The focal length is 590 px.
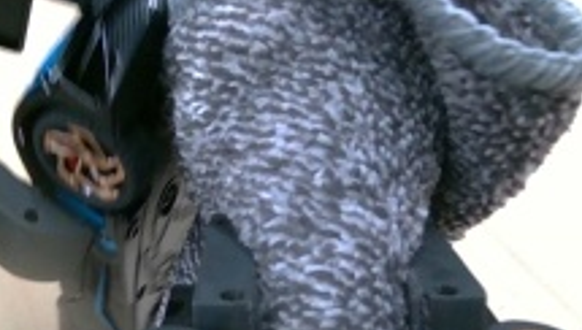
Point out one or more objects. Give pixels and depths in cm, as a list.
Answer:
- grey knit sock (339, 190): 8.3 cm

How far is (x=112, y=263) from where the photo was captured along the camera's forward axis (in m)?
0.123

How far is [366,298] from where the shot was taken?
0.077 m

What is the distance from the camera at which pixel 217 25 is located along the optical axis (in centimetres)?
8.7

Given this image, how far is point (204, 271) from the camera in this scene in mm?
76

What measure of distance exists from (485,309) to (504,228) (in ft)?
0.756

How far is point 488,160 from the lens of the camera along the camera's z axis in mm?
94

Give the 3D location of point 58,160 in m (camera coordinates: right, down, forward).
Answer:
(-0.046, -0.001, 0.115)

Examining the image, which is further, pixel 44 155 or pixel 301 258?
pixel 44 155

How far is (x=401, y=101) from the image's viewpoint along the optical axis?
0.290 ft

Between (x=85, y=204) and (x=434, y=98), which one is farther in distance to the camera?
(x=85, y=204)

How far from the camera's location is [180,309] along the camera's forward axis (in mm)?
79

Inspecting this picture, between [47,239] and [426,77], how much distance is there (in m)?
0.076

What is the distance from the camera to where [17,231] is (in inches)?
4.35

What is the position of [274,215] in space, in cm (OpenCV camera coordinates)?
(-0.2, 0.7, 8.2)

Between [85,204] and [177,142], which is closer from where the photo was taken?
[177,142]

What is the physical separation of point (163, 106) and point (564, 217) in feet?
0.795
